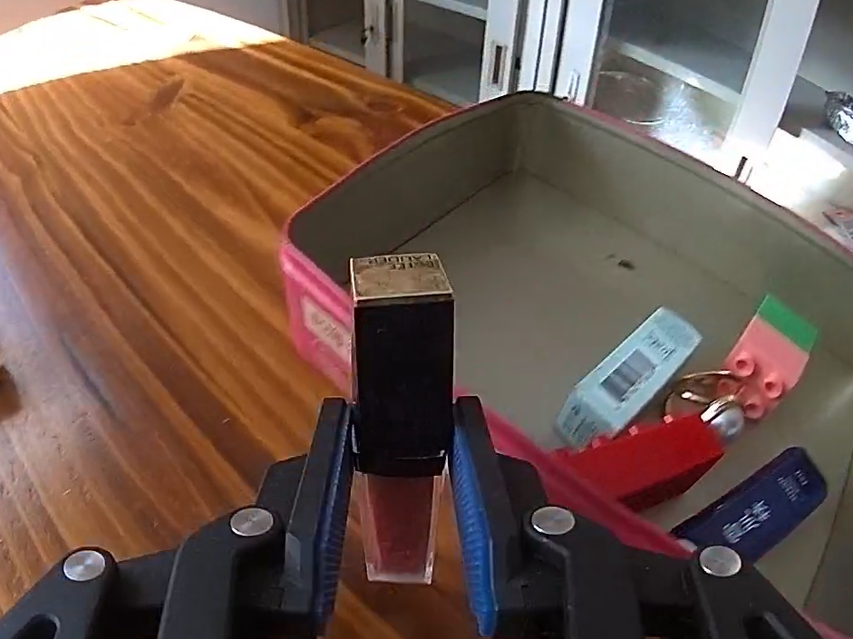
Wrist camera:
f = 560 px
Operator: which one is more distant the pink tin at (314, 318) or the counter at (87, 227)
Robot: The counter
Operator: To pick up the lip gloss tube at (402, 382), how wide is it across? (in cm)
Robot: 2 centimeters
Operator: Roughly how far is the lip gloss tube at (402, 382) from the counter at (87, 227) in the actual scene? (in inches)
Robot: 10 inches
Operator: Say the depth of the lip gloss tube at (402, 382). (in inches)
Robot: 4 inches
